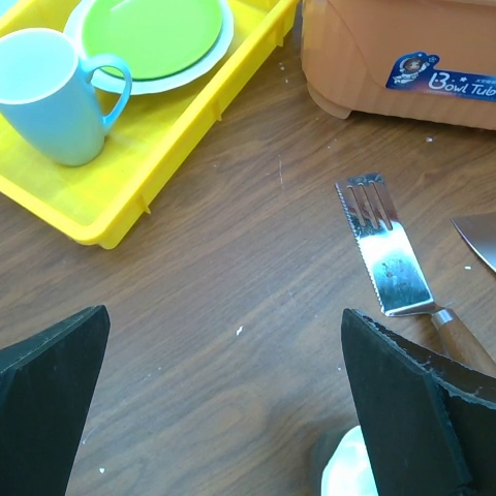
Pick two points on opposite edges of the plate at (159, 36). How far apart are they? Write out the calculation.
Real span ≈ 13.9 cm
Opposite edges: (83, 39), (215, 39)
Apparent span = 215 − 83 = 132 px
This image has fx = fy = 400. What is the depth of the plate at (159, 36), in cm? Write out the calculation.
Distance from the camera = focal length × real span / apparent span = 400 × 13.9 / 132 = 42.1 cm
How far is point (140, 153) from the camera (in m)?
0.412
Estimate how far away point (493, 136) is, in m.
0.412
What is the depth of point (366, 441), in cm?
11.9
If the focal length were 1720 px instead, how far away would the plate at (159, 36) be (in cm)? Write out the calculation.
Distance from the camera = focal length × real span / apparent span = 1720 × 13.9 / 132 = 181.1 cm
